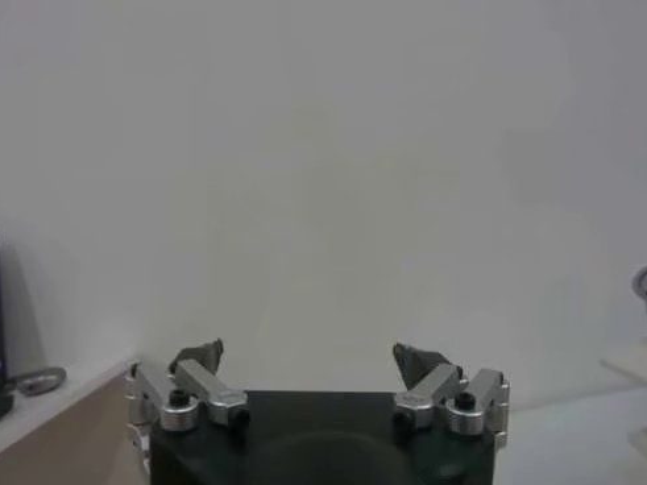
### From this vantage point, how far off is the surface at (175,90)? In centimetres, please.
66.1 cm

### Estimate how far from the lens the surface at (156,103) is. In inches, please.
26.2 in

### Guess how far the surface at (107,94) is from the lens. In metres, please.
0.672 m

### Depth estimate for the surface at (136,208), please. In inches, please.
26.6 in

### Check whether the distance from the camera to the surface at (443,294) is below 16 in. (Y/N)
N

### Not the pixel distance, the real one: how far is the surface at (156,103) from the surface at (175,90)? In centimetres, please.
3.8 cm

